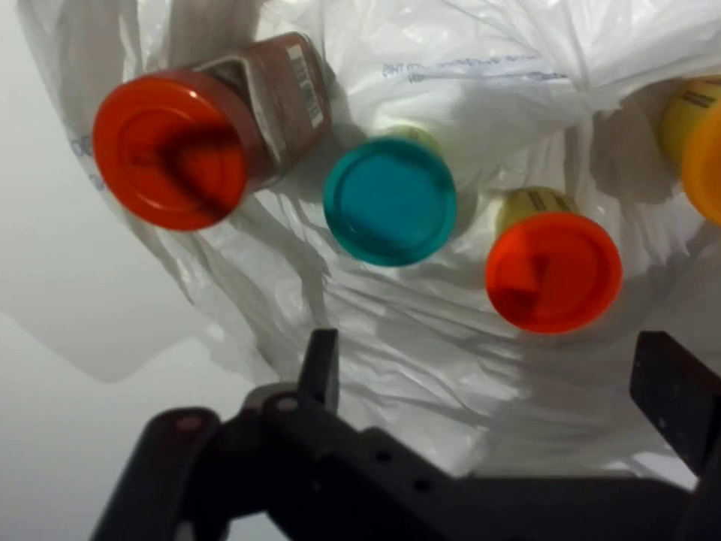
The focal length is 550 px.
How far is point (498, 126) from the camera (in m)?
0.228
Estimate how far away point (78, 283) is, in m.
0.317
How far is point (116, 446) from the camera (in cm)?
38.4
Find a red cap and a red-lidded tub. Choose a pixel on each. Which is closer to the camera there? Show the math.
Red cap: at (171, 149), depth ≈ 14.5 cm
Red-lidded tub: at (553, 272), depth ≈ 20.3 cm
Comparison: 14.5 < 20.3
Closer to the camera: red cap
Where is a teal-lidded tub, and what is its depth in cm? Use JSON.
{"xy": [390, 202], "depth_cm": 20.2}
